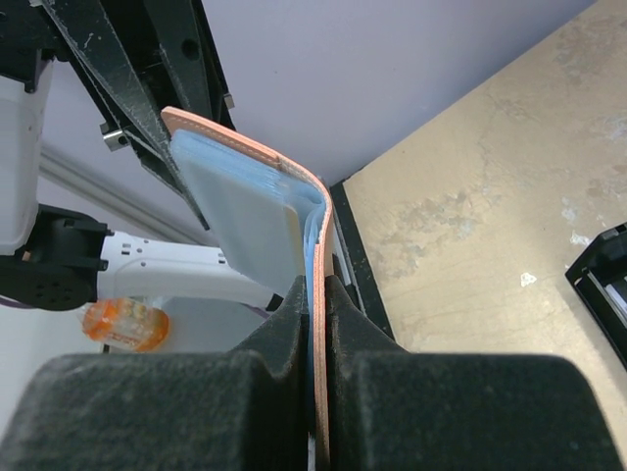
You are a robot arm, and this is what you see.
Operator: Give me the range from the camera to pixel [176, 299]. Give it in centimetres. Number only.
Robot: 91
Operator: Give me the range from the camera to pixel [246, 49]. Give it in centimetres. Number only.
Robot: 56
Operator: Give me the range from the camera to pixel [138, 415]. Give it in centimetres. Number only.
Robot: 3
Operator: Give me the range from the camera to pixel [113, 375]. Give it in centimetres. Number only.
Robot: 3
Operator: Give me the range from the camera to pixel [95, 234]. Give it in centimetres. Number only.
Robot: 41
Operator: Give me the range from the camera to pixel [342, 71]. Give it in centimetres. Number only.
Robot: 61
